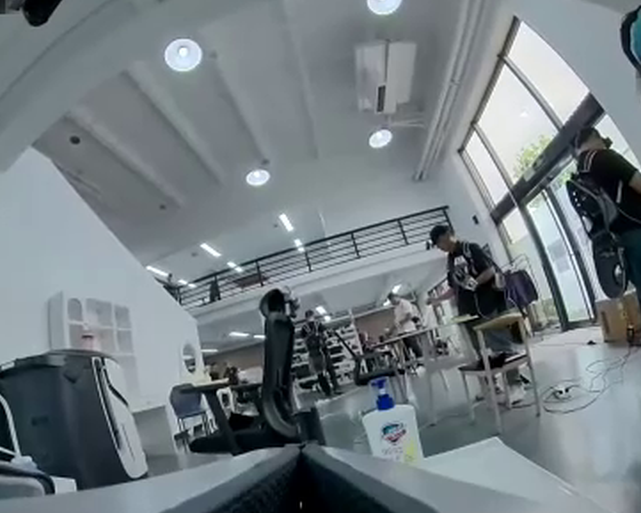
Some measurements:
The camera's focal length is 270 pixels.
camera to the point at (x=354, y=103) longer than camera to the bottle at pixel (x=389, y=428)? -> yes
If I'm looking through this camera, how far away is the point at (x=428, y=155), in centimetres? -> The point at (x=428, y=155) sits about 644.9 centimetres away.
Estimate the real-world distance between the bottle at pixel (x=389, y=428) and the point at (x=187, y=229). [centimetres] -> Approximately 758.6 centimetres.
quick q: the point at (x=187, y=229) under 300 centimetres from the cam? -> no
